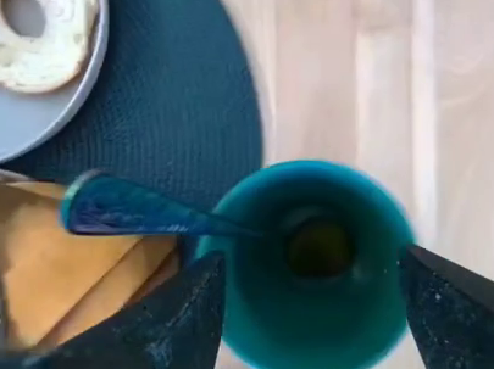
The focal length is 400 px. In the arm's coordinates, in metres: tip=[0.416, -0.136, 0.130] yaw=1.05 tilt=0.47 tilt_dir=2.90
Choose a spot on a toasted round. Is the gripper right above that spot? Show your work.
Toasted round: at (32, 65)
Going straight down, the gripper lands at: (316, 256)
Offset right in the image: about -0.177 m
Offset up in the image: about 0.120 m
Image right, in the arm's axes = (cos(yaw), sin(yaw)) = (cos(1.05), sin(1.05)) = (0.498, 0.867)
Image up, in the arm's axes = (-sin(yaw), cos(yaw)) = (-0.867, 0.498)
Move = offset right * image right + offset up * image up = -0.177 * (0.498, 0.867) + 0.120 * (-0.867, 0.498) = (-0.192, -0.094) m
Goal = tip + move = (0.416, -0.136) + (-0.192, -0.094) = (0.224, -0.230) m
Length of the move = sqrt((-0.192)^2 + (-0.094)^2) = 0.214 m
Lined up (within 0.02 m)? 0.214 >= 0.02, so no
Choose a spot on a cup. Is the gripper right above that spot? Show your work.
Cup: at (314, 319)
Going straight down, the gripper lands at: (316, 256)
Offset right in the image: about 0.000 m
Offset up in the image: about -0.026 m
Image right, in the arm's axes = (cos(yaw), sin(yaw)) = (cos(1.05), sin(1.05)) = (0.498, 0.867)
Image up, in the arm's axes = (-sin(yaw), cos(yaw)) = (-0.867, 0.498)
Move = offset right * image right + offset up * image up = 0.000 * (0.498, 0.867) + (-0.026) * (-0.867, 0.498) = (0.023, -0.013) m
Goal = tip + move = (0.416, -0.136) + (0.023, -0.013) = (0.439, -0.149) m
Length of the move = sqrt(0.023^2 + (-0.013)^2) = 0.026 m
Lined up (within 0.02 m)? 0.026 >= 0.02, so no
